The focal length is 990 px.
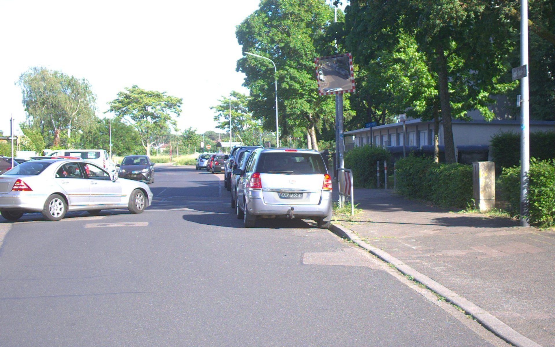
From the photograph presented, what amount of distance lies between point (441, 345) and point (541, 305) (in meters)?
2.20

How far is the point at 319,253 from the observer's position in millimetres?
13412

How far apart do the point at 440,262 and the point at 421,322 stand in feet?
14.2

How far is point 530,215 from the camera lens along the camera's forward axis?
1751cm

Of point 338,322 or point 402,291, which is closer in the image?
point 338,322

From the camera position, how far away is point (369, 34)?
27746mm

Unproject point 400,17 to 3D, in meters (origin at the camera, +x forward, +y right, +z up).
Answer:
(26.42, 3.34, 4.03)

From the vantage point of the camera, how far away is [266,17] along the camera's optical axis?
7576 centimetres

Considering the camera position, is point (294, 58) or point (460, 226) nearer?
point (460, 226)

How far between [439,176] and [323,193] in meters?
6.43

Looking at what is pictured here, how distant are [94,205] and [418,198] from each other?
8.16 meters

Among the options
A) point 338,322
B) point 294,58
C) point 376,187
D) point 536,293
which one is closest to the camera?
point 338,322

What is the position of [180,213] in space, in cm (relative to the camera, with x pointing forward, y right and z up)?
(2102, -201, -92)

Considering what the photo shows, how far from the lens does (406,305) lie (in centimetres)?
900

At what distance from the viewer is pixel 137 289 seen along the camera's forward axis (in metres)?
10.1

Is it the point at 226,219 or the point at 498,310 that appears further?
the point at 226,219

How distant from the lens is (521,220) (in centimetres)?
1661

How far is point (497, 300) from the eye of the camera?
9344 millimetres

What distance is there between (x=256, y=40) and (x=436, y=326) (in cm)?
6976

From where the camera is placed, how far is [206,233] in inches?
658

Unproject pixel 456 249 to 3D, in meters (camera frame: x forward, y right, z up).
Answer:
(13.54, 2.47, -1.09)

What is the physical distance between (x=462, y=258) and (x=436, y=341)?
5353mm

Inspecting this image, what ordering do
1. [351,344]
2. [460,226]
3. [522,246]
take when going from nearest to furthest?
1. [351,344]
2. [522,246]
3. [460,226]
